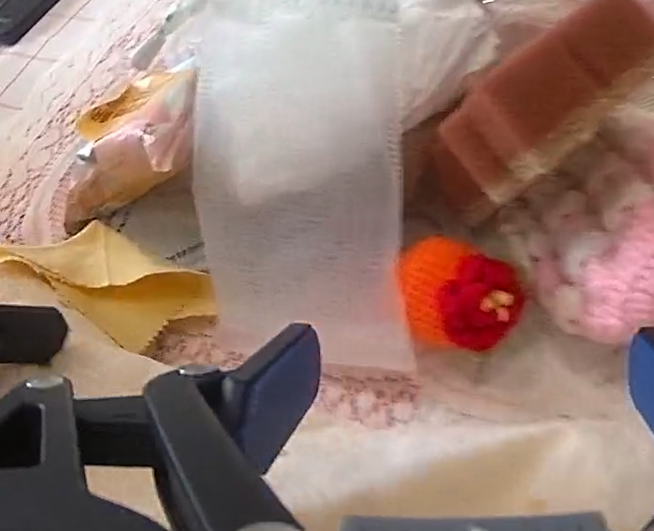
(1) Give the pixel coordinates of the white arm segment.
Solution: white arm segment not visible
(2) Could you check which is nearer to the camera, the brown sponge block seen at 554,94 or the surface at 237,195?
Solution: the brown sponge block seen at 554,94
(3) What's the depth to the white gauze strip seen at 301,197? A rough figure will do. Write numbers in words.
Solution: twenty-seven centimetres
